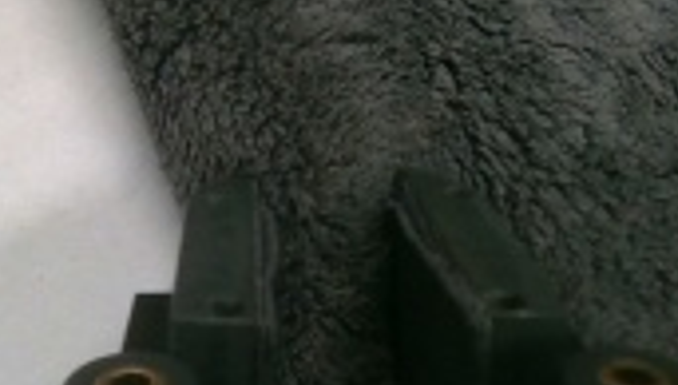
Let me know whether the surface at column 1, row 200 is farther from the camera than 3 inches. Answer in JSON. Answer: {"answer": true}
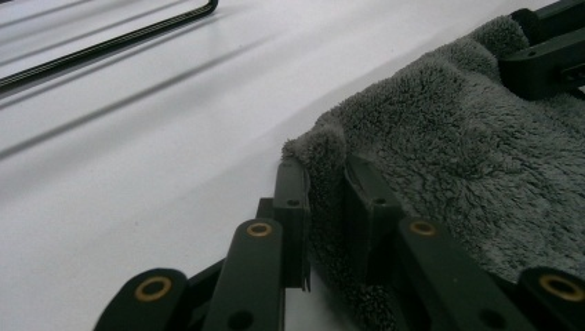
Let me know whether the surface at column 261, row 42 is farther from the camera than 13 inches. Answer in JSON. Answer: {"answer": false}
